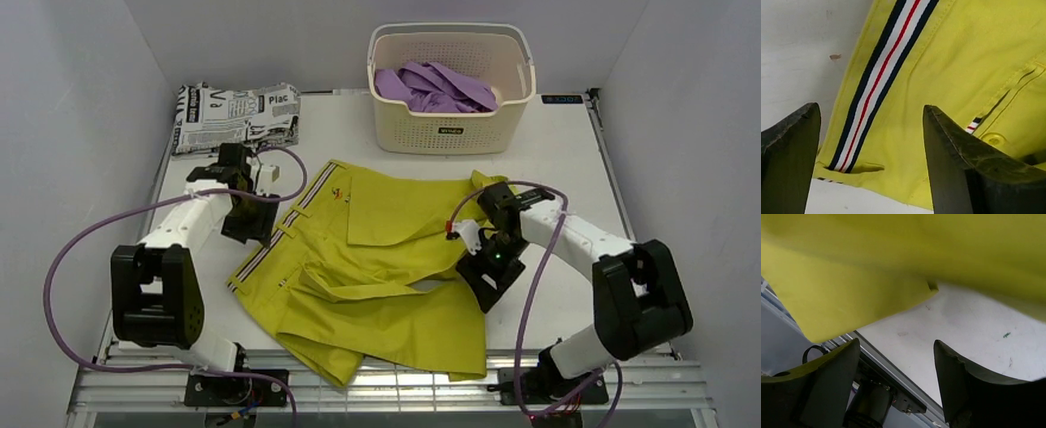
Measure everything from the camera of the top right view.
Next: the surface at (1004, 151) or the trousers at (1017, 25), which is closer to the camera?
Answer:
Should be the trousers at (1017, 25).
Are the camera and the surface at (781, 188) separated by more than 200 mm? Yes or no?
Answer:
no
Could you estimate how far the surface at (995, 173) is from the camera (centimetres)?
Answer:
About 7.3 cm.
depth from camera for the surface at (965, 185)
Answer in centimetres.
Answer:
Approximately 7.3 cm.
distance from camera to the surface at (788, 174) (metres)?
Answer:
Its depth is about 0.102 m.
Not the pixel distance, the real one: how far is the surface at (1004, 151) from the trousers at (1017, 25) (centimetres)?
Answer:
~10.4 cm
